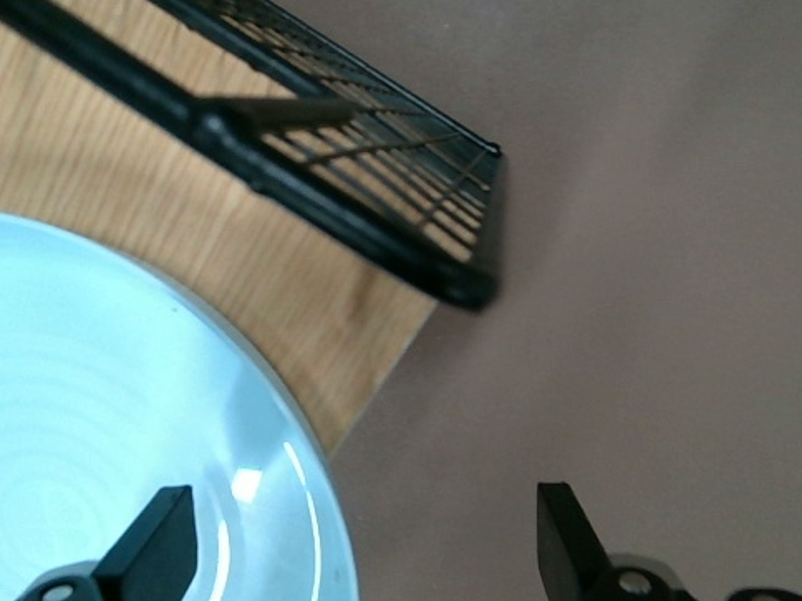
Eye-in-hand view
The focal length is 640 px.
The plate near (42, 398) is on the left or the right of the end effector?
Hmm, left.
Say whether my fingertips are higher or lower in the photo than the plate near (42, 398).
The fingertips are lower in the photo.
